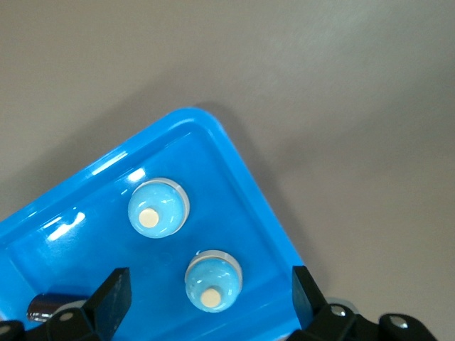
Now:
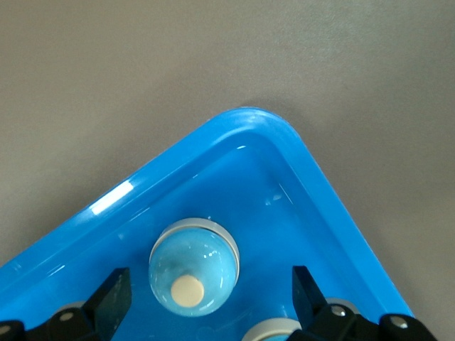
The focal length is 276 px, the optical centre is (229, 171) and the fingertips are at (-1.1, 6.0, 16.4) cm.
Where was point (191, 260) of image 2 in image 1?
[154, 201]
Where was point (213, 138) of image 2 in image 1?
[169, 125]
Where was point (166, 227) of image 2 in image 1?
[142, 182]
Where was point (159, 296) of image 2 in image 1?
[132, 221]
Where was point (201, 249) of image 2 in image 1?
[162, 196]
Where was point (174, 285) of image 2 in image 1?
[141, 213]
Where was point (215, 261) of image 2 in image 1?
[170, 205]
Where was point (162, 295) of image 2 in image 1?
[134, 220]
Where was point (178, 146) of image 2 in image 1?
[148, 129]
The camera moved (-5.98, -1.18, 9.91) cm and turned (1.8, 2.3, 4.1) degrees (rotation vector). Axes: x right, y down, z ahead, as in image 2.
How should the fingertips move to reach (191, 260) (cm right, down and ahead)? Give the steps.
Same point in image 1: (154, 201)
Lens distortion: small
Corrected for the turn = (154, 201) rotated by (-1.8, -2.3, -4.1) degrees = (144, 216)
Shift in x = 144 - 191 = -47 px
Pixels from centre = 144 - 229 = -85 px
Depth = (focal length * move right - pixels from centre * move ahead) / shift = (276 * (-5.98) - (-85) * 9.91) / (-47) = (-1650.48 - (-842.35)) / (-47) = -808.13 / (-47) = 17.2 cm
Right of the camera = (x - centre x) * depth / focal length = (191 - 229) * 17.2 / 276 = -2.4 cm
Down from the camera = (y - centre y) * depth / focal length = (260 - 171) * 17.2 / 276 = 5.5 cm
From the fingertips = (right, down, depth) - fingertips = (-2.4, 5.5, 17.2) - (-1.1, 6.0, 16.4) = (-1.3, -0.5, 0.8) cm
Would the fingertips close on that exact spot? maybe
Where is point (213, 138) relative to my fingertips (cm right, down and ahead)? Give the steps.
Same point in image 1: (169, 125)
Lens distortion: small
Corrected for the turn = (169, 125) rotated by (-1.8, -2.3, -4.1) degrees = (155, 138)
Shift in x = 155 - 213 = -58 px
Pixels from centre = 155 - 229 = -74 px
Depth = (focal length * move right - pixels from centre * move ahead) / shift = (276 * (-5.98) - (-74) * 9.91) / (-58) = (-1650.48 - (-733.34)) / (-58) = -917.14 / (-58) = 15.8 cm
Right of the camera = (x - centre x) * depth / focal length = (213 - 229) * 15.8 / 276 = -0.9 cm
Down from the camera = (y - centre y) * depth / focal length = (138 - 171) * 15.8 / 276 = -1.9 cm
From the fingertips = (right, down, depth) - fingertips = (-0.9, -1.9, 15.8) - (-1.1, 6.0, 16.4) = (0.2, -7.9, -0.6) cm
Would the fingertips close on that exact spot? no
